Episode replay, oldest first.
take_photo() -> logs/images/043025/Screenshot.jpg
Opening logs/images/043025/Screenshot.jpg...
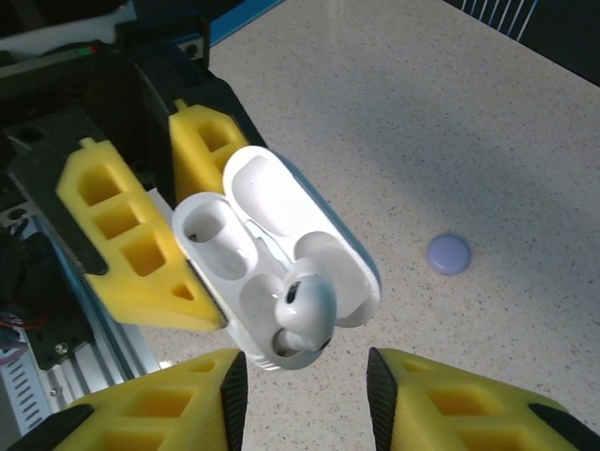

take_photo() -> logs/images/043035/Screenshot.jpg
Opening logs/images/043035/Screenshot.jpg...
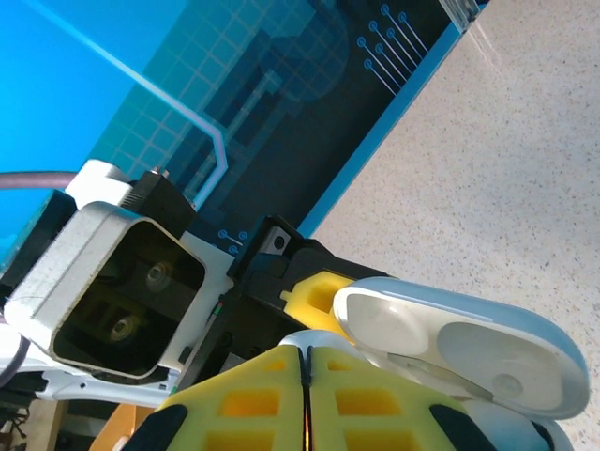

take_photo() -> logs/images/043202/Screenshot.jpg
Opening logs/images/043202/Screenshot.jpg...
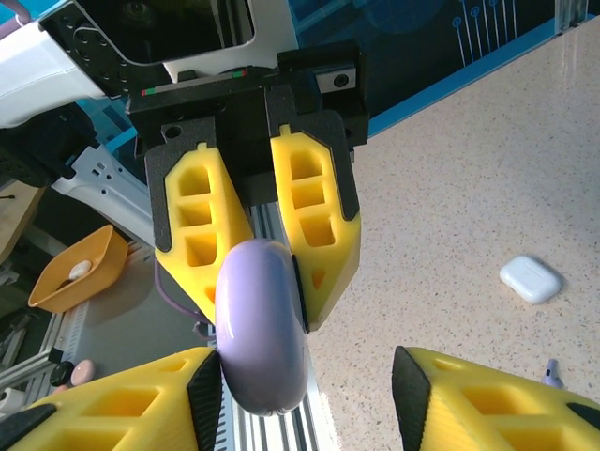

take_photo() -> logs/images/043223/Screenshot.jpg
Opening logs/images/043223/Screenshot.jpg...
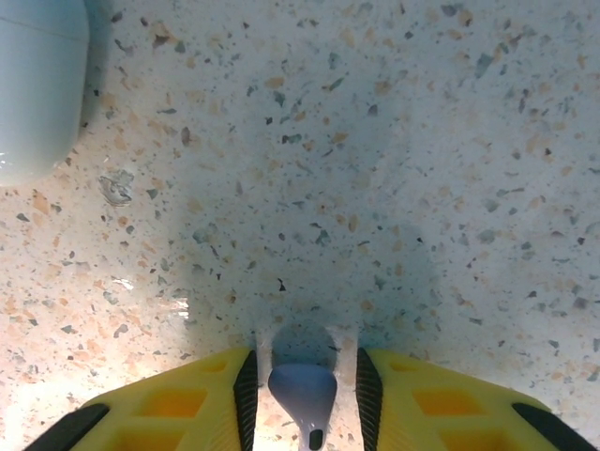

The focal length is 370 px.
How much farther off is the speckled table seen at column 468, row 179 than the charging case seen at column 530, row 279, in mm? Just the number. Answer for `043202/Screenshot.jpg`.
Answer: 154
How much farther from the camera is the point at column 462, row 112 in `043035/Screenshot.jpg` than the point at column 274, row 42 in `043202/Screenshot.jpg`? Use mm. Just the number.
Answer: 464
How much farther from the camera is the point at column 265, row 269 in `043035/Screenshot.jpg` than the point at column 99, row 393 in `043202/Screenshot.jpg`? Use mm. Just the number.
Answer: 77
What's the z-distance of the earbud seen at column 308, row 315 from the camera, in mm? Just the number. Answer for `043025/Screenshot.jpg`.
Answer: 83
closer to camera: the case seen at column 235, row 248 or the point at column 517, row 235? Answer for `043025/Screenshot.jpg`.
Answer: case seen at column 235, row 248
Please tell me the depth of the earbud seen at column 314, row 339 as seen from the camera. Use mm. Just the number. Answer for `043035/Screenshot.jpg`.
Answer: 93
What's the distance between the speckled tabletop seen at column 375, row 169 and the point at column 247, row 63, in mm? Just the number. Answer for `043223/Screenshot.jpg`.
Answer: 34
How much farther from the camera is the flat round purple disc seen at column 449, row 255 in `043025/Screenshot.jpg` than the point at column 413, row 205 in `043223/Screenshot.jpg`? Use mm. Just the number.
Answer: 350
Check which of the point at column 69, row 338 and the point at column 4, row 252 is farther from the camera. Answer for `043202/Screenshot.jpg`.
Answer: point at column 4, row 252
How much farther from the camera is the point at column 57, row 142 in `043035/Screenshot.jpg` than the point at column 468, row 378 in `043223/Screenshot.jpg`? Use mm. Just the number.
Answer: 512
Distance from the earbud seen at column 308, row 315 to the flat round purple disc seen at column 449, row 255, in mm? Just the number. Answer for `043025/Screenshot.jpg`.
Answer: 387
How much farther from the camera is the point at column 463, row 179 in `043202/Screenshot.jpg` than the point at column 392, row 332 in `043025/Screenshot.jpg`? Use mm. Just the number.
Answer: 161
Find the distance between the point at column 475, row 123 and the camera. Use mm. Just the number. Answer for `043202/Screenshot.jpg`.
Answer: 643
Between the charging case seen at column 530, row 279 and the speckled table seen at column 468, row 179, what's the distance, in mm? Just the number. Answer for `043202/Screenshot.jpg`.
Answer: 206
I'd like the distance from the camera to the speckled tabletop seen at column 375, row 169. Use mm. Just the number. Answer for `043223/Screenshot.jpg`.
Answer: 78
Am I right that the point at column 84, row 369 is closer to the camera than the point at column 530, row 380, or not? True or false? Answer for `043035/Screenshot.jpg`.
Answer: false
